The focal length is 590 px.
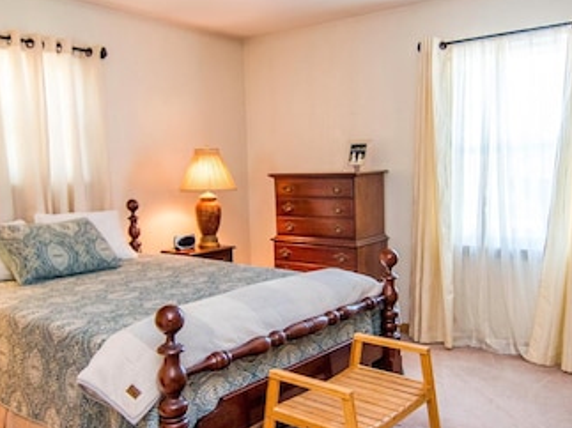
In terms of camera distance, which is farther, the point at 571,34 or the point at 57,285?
the point at 571,34

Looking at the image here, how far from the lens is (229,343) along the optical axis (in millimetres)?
2072

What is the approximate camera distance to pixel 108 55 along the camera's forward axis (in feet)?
13.9

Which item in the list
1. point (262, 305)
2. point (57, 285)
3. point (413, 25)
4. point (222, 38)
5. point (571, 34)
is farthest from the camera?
point (222, 38)

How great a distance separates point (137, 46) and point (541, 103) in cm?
283

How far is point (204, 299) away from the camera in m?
2.41

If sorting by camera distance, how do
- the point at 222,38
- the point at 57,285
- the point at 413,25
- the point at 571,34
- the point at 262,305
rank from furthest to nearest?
the point at 222,38 → the point at 413,25 → the point at 571,34 → the point at 57,285 → the point at 262,305

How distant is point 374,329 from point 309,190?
1.66 metres

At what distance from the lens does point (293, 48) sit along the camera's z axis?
4966 mm

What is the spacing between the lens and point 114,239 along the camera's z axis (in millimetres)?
3776

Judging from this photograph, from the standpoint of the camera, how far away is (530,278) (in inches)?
153

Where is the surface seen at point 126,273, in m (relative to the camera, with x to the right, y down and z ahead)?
(-0.89, 0.34, 3.29)

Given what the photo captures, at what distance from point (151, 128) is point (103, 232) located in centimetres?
109

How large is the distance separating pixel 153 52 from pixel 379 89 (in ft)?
5.65

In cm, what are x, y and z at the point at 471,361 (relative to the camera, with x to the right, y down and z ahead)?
(123, 98, 384)

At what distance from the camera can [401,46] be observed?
4370 mm

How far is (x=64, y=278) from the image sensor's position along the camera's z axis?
3157mm

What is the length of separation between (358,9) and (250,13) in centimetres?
79

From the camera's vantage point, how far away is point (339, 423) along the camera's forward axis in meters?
1.90

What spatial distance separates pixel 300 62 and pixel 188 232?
1663 mm

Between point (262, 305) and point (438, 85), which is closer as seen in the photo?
point (262, 305)

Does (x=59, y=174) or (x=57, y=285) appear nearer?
(x=57, y=285)

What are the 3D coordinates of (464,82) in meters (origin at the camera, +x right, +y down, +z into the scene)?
(1.21, -0.89, 4.05)
